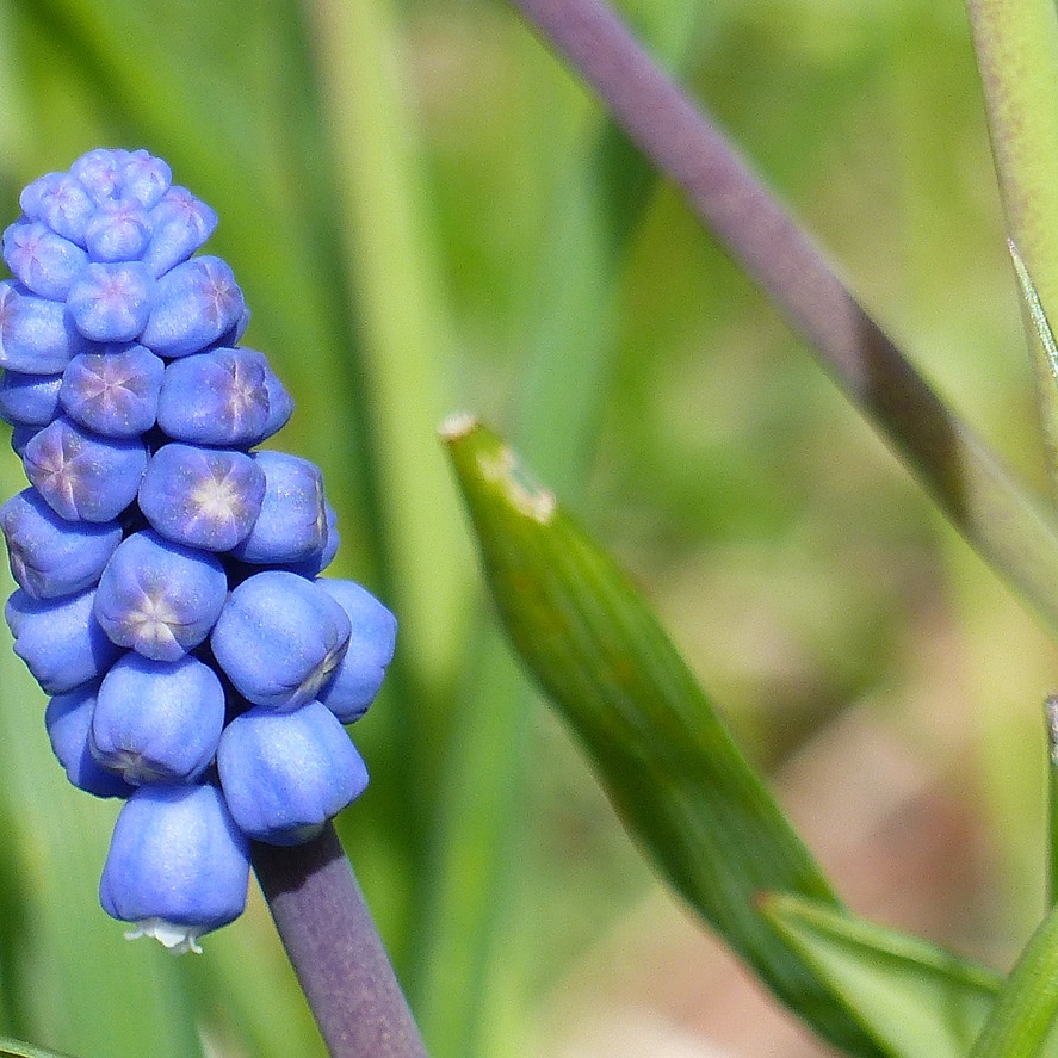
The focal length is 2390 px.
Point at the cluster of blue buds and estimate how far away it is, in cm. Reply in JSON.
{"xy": [171, 546], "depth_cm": 7.0}
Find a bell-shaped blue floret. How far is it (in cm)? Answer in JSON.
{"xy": [175, 865], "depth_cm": 7.0}
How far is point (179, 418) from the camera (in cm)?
6.9
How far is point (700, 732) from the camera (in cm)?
8.4
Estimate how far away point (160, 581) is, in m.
0.069
